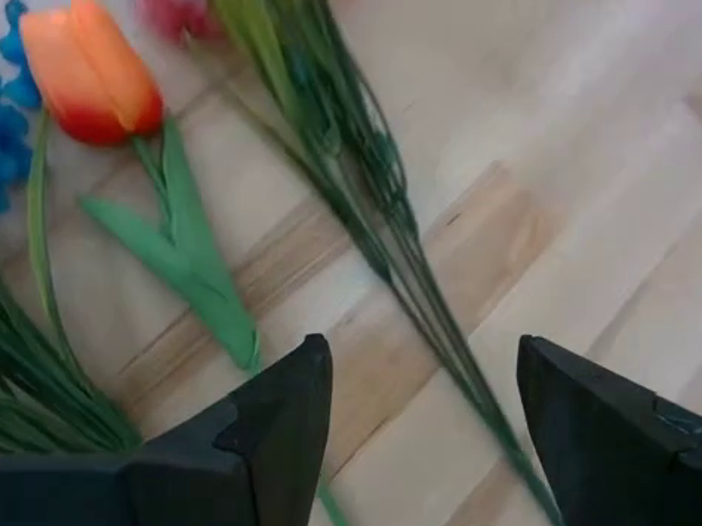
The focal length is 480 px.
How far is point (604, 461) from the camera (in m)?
0.071
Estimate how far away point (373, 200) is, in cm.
19.1
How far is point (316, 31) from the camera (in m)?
0.181
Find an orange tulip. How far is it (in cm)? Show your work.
Position in the image: (101, 95)
Edges: (42, 93), (133, 53)
Apparent size = sqrt((133 - 42)^2 + (93 - 53)^2) = 99 px
Real size: about 3.1 cm
Depth = focal length * real size / apparent size = 480 * 3.1 / 99 = 15.0 cm
